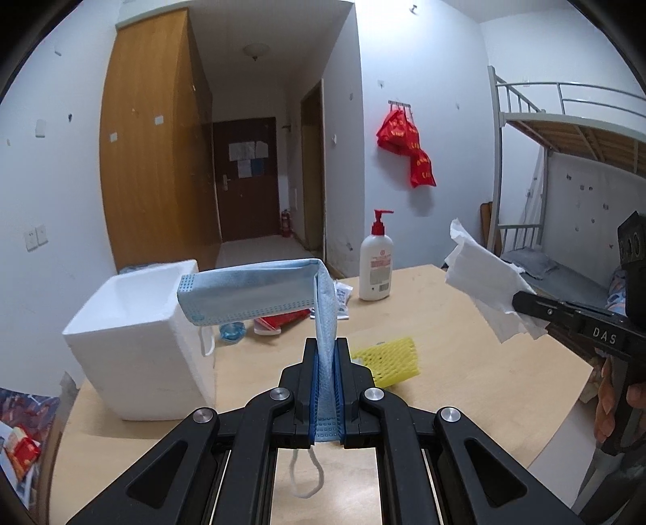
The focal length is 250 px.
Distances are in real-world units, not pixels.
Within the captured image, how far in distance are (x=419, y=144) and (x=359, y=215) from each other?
29.88 inches

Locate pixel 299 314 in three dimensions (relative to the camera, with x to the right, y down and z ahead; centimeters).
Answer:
(-4.9, 6.4, 48.0)

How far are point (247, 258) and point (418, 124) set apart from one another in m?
2.525

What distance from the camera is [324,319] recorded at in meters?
0.114

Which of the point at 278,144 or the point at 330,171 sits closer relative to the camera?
the point at 330,171

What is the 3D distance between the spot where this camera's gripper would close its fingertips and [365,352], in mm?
225

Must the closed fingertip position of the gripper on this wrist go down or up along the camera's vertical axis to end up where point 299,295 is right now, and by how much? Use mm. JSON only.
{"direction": "up", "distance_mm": 27}

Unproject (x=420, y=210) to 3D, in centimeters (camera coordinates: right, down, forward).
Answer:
(76.7, -57.0, 183.7)

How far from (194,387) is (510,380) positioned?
0.456 metres

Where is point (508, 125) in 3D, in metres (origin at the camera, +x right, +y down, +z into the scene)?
(1.767, -1.500, 1.538)

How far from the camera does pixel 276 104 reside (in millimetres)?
3276

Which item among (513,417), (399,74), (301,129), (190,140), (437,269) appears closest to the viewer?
(513,417)

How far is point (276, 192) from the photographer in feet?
12.811

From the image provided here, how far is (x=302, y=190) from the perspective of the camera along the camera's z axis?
3111mm

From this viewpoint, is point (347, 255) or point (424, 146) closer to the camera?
point (424, 146)

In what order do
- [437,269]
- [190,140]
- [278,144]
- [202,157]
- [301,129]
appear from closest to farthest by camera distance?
1. [437,269]
2. [190,140]
3. [202,157]
4. [301,129]
5. [278,144]

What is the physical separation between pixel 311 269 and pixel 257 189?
161.48 inches

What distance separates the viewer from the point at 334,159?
2.007m

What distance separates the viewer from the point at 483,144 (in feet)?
5.884

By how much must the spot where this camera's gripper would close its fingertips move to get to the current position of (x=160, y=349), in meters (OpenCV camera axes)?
(-0.171, 0.036, 0.083)

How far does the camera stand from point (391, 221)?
1789mm

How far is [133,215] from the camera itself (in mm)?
1254

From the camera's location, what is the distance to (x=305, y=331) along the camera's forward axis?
456 millimetres

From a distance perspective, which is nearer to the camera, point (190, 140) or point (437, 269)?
point (437, 269)

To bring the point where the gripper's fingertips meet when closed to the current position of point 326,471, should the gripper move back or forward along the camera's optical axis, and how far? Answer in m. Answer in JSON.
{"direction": "forward", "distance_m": 0.080}

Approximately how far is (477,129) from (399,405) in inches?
104.00

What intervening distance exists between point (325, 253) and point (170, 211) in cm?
167.7
